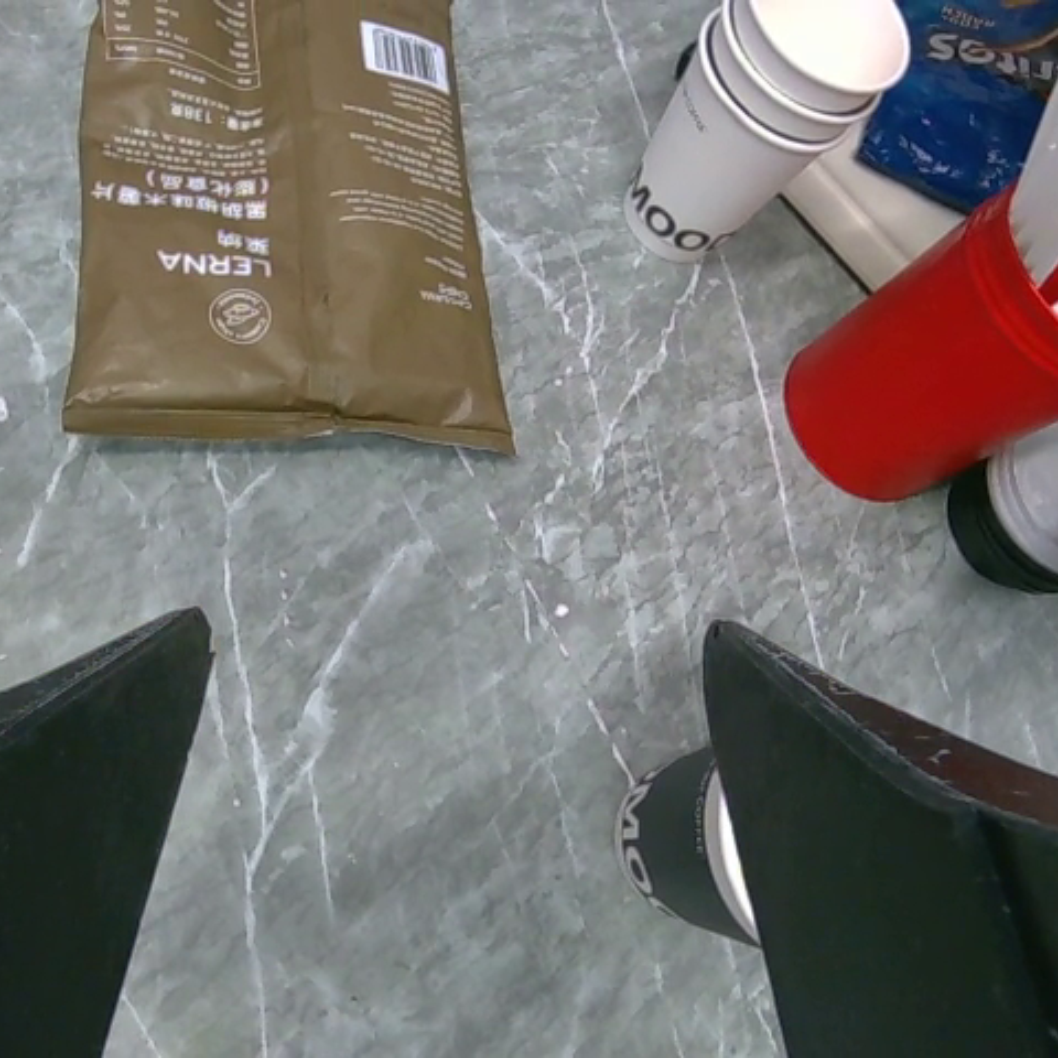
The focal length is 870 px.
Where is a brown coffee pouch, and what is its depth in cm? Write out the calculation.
Position in the image: (281, 274)
Edge pixels: (84, 209), (472, 225)
Size in pixels = sqrt((472 - 84)^2 + (225 - 209)^2) = 388 px
Actual size ≈ 18.1 cm
Distance from the camera = focal length * actual size / size in pixels = 870 * 18.1 / 388 = 40.6 cm
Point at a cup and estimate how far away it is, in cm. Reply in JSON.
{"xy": [677, 849], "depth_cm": 30.8}
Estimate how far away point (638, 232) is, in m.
0.493
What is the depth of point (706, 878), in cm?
28.7
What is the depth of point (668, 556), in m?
0.433
